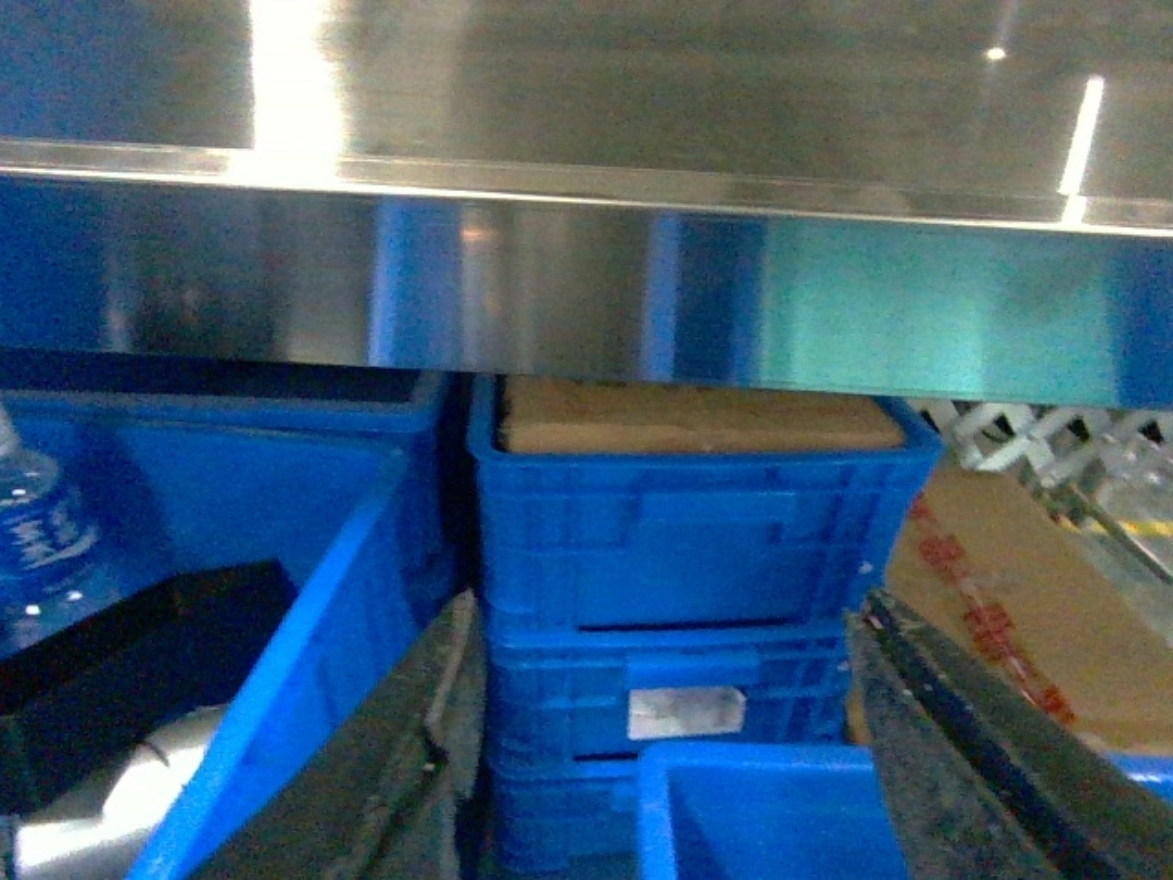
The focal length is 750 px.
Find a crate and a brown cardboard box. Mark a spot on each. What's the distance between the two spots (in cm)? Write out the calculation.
Crate: at (600, 541), depth ≈ 51.9 cm
Brown cardboard box: at (552, 413), depth ≈ 52.4 cm
Difference across the image ≈ 9.6 cm
Depth difference = 52.4 − 51.9 = 0.5 cm
Straight-line distance = √(difference across the image² + depth difference²) = √(9.6² + 0.5²) = 9.6 cm
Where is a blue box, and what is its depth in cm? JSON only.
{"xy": [563, 688], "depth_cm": 58.6}
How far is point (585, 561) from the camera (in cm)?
52.9
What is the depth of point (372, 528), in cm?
42.0
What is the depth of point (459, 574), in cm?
62.8
